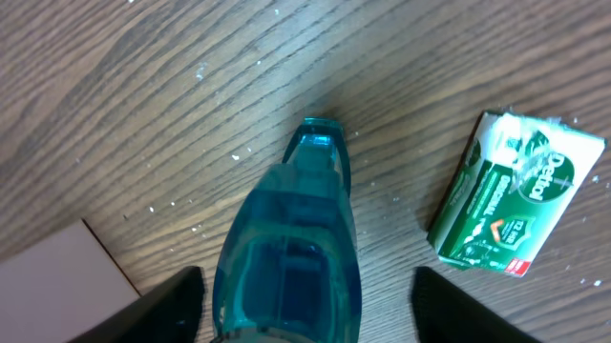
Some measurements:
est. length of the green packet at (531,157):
88 millimeters
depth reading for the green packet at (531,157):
156 millimeters
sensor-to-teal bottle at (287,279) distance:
66 millimeters
